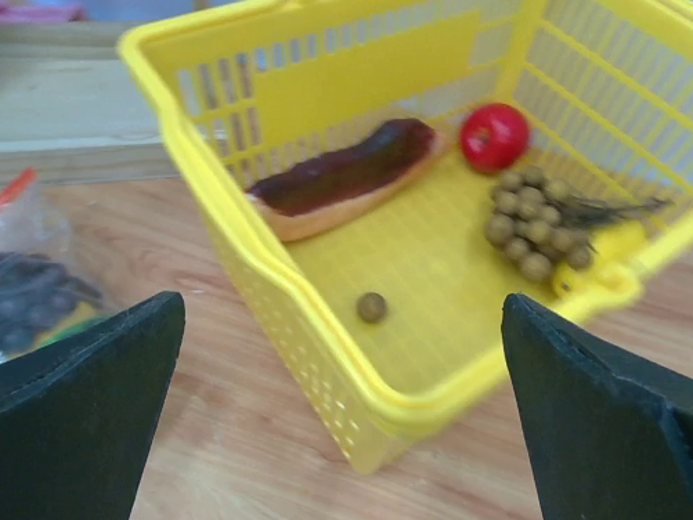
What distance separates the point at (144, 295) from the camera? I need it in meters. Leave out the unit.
0.510
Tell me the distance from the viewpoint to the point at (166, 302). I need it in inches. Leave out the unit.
5.6
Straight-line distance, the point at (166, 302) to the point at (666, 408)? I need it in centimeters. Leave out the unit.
11.4
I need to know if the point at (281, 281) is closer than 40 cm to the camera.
Yep.
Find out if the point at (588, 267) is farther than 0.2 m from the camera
Yep.
